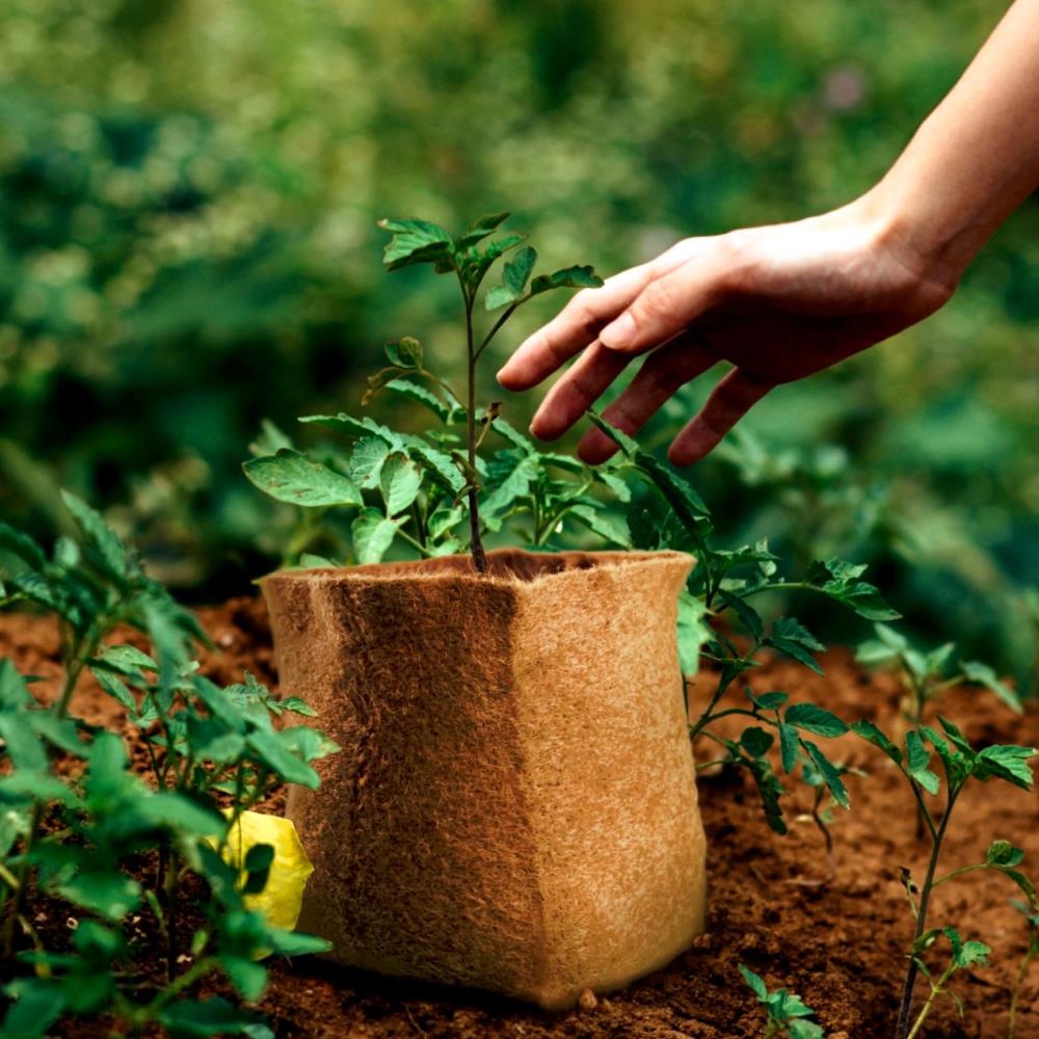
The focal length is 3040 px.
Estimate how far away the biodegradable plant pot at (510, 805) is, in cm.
113.6
